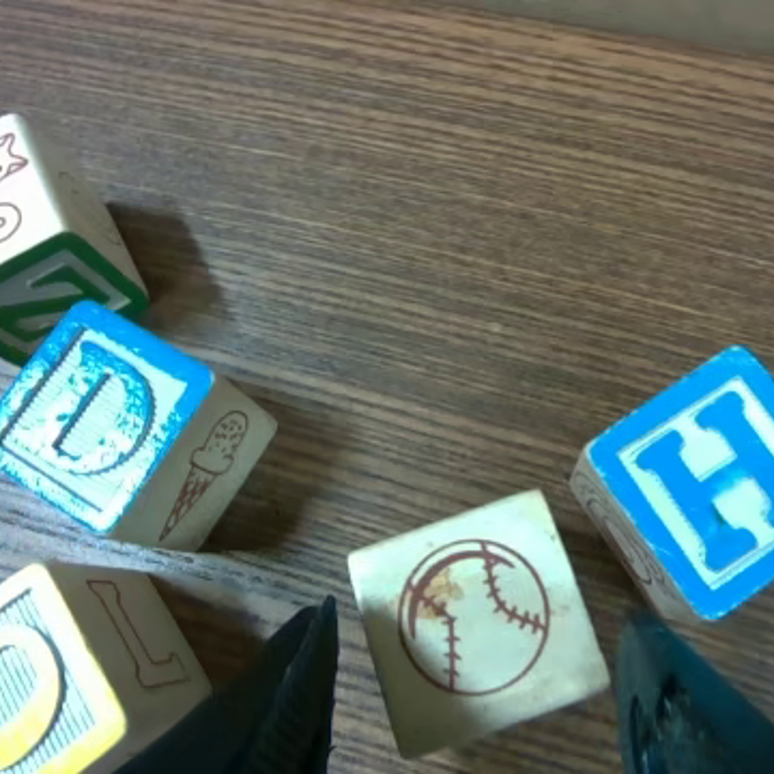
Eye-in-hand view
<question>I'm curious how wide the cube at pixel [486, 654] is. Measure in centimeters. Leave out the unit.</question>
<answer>2.9</answer>
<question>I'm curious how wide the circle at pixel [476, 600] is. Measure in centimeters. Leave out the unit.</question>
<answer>2.1</answer>
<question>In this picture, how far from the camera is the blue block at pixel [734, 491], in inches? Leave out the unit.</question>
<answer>3.9</answer>
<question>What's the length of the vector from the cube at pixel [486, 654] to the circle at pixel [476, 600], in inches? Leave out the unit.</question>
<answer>0.3</answer>
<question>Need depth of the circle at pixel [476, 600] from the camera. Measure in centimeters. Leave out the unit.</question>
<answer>9.6</answer>
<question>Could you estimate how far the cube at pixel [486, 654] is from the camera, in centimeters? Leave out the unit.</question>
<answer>9.4</answer>
